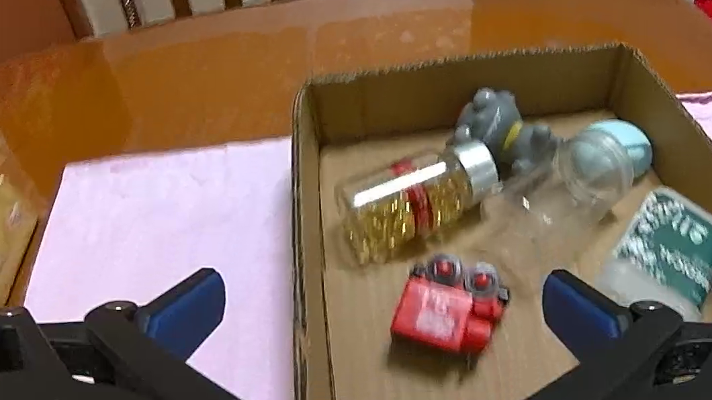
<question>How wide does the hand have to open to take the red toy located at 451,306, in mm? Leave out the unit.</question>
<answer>50</answer>
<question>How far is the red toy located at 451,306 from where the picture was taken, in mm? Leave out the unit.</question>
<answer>237</answer>
